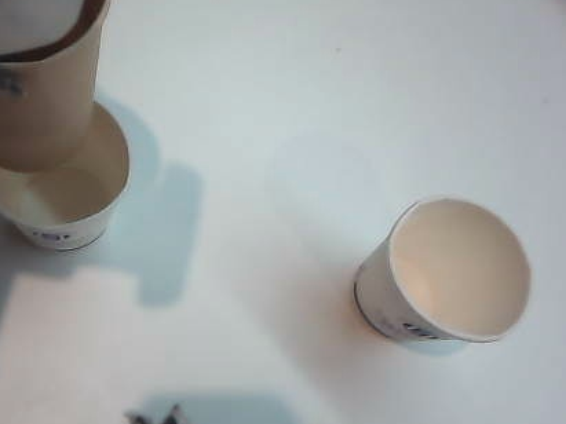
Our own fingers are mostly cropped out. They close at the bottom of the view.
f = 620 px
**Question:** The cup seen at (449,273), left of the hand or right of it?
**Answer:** right

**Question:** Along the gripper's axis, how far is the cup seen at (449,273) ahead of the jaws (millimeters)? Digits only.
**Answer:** 234

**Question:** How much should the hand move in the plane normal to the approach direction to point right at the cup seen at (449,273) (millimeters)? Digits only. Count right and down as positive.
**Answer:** (144, 165)

